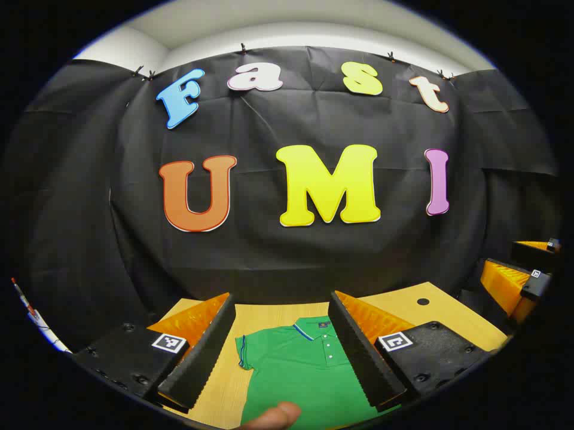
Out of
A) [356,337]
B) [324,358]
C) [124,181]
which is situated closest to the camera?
[356,337]

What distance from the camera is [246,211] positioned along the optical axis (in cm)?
62.0

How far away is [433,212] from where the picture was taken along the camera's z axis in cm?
58.0

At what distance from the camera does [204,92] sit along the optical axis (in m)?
0.584

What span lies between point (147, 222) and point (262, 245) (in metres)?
0.449

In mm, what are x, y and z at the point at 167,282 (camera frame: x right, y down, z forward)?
(-494, 316, 635)

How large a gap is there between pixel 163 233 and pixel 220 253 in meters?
0.244

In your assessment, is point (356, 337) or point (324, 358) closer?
point (356, 337)

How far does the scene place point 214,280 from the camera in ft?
2.079

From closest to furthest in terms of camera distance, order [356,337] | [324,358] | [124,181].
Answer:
1. [356,337]
2. [324,358]
3. [124,181]

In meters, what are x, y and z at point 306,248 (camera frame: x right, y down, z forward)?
(0.064, 0.124, 0.621)

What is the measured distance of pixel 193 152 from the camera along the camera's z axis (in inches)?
23.97

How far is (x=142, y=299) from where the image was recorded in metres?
0.591

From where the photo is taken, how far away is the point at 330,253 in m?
0.625

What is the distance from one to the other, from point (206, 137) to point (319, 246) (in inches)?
23.80

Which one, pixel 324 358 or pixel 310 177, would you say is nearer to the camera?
pixel 324 358

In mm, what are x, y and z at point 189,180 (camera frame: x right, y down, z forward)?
(-346, -144, 611)

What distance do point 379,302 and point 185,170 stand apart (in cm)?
91.4

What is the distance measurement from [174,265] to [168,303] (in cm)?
24.1

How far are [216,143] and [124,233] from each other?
1.781 feet

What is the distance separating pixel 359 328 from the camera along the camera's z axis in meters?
0.084

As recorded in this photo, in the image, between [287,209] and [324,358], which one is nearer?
[324,358]

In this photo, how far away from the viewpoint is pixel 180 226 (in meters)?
0.611
